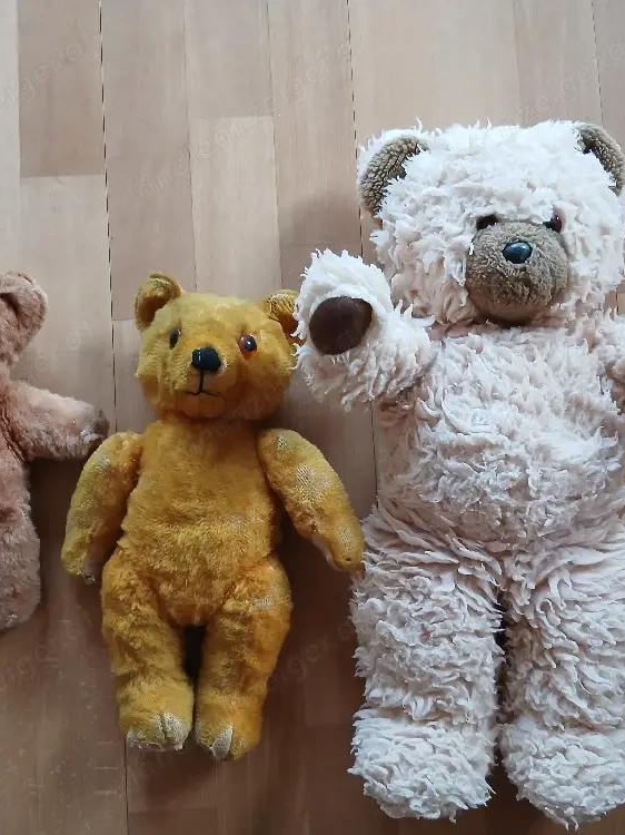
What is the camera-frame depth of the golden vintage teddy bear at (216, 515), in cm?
59.0
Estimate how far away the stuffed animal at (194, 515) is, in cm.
59.0
